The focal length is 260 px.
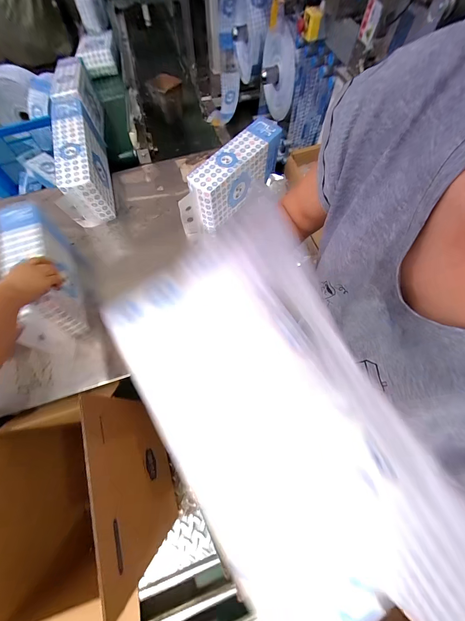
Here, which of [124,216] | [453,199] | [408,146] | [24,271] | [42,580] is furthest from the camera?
[124,216]

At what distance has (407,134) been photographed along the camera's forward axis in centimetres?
20.3

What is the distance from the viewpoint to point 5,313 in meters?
0.46

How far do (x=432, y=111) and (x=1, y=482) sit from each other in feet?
3.63

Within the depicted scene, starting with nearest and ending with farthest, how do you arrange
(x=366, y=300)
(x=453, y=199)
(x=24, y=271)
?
1. (x=453, y=199)
2. (x=366, y=300)
3. (x=24, y=271)

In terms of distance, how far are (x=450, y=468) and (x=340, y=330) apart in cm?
14.8

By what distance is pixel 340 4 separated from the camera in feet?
3.03

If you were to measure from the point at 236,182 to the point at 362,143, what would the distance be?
0.60 metres

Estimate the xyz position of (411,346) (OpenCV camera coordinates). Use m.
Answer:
(0.155, 0.031, 0.223)

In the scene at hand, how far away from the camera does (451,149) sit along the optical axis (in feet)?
0.56

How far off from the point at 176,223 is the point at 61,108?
0.52 metres

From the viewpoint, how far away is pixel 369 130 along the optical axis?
0.23 meters

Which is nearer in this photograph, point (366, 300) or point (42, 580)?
point (366, 300)

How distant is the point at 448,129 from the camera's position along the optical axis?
0.586 ft

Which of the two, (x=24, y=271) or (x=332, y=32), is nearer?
(x=24, y=271)

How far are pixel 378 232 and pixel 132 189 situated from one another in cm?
130.7

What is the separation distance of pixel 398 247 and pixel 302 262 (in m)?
0.60

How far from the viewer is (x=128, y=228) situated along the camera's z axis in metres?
0.99

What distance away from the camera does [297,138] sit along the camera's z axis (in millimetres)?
1885

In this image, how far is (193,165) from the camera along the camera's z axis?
1078 millimetres

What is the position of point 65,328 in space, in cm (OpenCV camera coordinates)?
(-42.6, 4.6, 65.7)

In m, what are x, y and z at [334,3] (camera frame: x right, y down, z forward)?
(0.362, -1.083, 0.908)

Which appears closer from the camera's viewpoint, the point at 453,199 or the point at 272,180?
the point at 453,199
